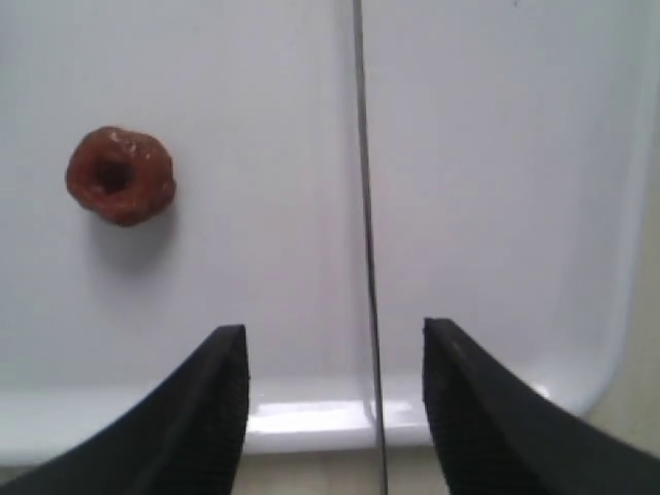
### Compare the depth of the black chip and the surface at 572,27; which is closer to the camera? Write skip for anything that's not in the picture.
skip

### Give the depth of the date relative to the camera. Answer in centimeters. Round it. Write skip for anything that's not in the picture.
12 cm.

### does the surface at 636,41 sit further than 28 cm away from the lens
No.

